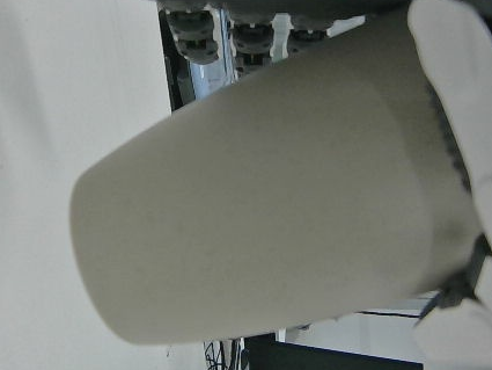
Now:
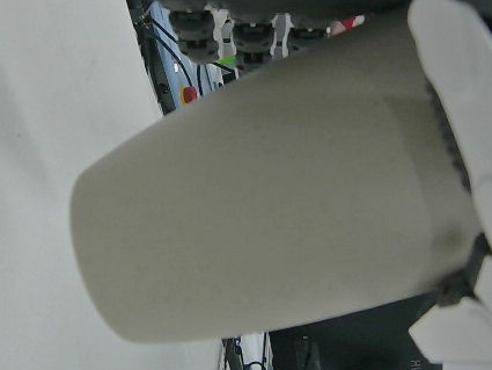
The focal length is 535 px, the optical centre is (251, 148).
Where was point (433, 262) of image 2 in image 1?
moved
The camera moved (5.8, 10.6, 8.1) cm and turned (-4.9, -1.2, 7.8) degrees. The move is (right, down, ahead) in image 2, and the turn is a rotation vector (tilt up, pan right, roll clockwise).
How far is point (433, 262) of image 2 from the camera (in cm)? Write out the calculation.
Same point in image 1: it moved, so can't triangulate
Estimated depth ≈ 10.7 cm
